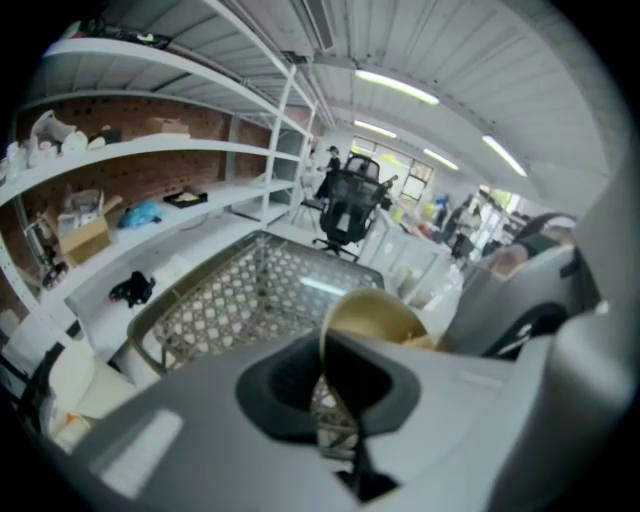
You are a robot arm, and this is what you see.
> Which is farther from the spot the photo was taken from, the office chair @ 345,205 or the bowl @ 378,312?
That would be the office chair.
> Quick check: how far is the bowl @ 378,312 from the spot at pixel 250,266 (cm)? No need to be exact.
It's about 44 centimeters.
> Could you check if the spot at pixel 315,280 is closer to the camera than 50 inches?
Yes
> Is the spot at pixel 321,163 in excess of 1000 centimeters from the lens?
No
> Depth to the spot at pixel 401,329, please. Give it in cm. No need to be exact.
Its depth is about 14 centimeters.
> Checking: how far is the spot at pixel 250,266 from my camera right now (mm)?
466 millimeters from the camera.
